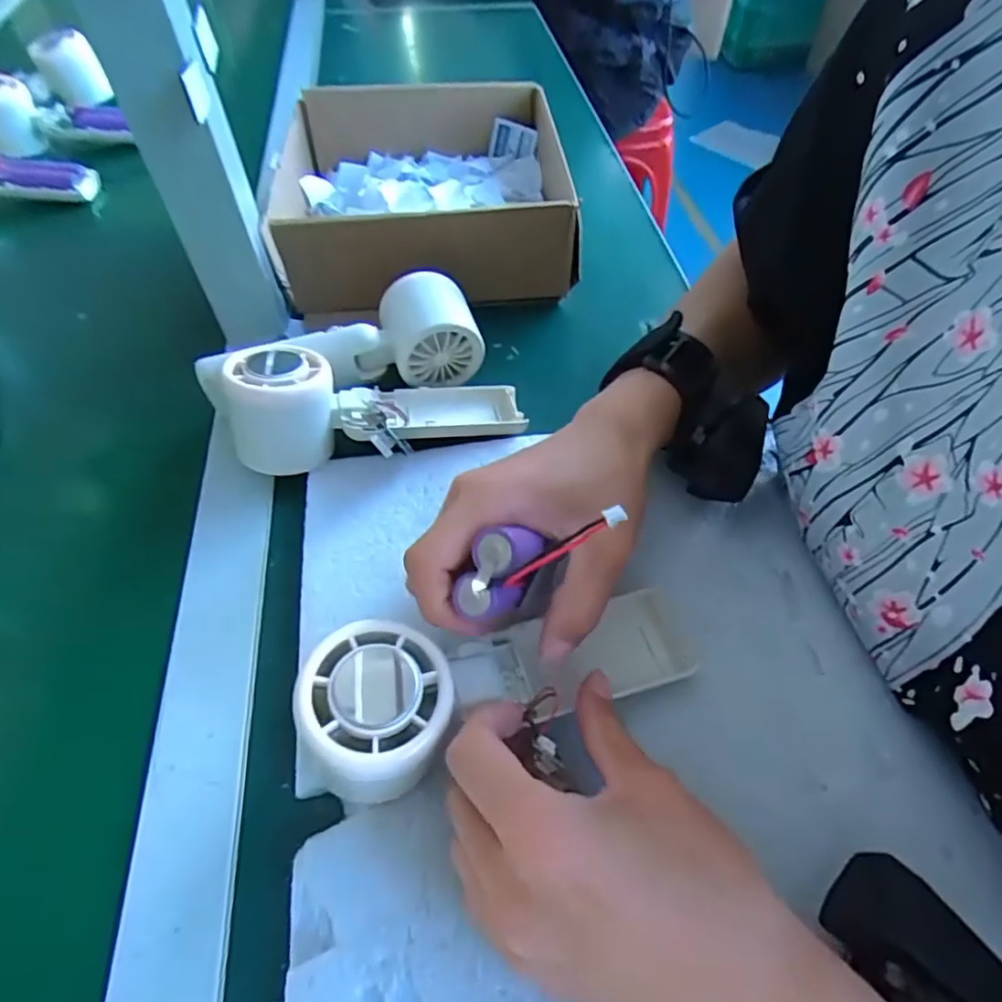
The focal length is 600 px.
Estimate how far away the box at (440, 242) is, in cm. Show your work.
Edges: (266, 209), (580, 209)
Actual span: about 24.7 cm
Span in the image = 580 - 266 = 314 px
Depth = focal length * actual span / span in the image = 600 * 24.7 / 314 = 47.2 cm
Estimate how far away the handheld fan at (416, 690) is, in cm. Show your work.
Edges: (296, 748), (658, 596)
Actual span: about 16.0 cm
Span in the image = sqrt((658 - 296)^2 + (748 - 596)^2) = 393 px
Depth = focal length * actual span / span in the image = 600 * 16.0 / 393 = 24.4 cm
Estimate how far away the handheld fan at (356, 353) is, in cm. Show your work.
Edges: (194, 366), (482, 335)
Actual span: about 17.7 cm
Span in the image = sqrt((482 - 194)^2 + (366 - 335)^2) = 290 px
Depth = focal length * actual span / span in the image = 600 * 17.7 / 290 = 36.6 cm
